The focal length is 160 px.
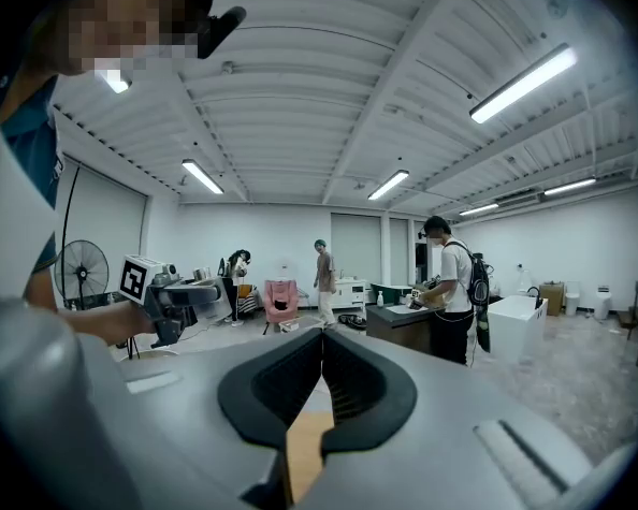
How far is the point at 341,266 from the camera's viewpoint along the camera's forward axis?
4397 millimetres

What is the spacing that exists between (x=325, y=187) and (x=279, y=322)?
2950mm

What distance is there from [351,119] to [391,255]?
4.034 metres

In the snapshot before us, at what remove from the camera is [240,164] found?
2.510 meters

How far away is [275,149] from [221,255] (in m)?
2.878

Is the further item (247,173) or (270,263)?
(270,263)

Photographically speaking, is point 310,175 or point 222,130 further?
point 310,175

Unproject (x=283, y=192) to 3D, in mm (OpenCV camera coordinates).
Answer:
(-895, -1538, 3831)

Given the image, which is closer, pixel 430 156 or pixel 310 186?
pixel 430 156

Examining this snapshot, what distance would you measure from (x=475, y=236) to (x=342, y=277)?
189.37 inches

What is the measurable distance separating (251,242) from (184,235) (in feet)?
6.314

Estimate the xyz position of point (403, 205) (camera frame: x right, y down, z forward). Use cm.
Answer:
(255.4, -151.0, 446.6)

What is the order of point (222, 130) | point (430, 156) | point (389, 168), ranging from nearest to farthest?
1. point (222, 130)
2. point (430, 156)
3. point (389, 168)

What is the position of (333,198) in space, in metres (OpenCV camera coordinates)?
(0.375, -1.501, 4.122)

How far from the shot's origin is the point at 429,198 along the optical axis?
12.063 ft

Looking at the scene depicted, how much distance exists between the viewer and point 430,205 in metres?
4.216

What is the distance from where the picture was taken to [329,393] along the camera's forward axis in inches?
51.07

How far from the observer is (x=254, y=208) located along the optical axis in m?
3.984

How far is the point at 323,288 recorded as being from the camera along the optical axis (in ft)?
9.243

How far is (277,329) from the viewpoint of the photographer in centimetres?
281.1

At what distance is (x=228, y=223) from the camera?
385.3 centimetres

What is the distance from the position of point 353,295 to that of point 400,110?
11.831 feet

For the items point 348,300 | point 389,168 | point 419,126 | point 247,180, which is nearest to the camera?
point 419,126
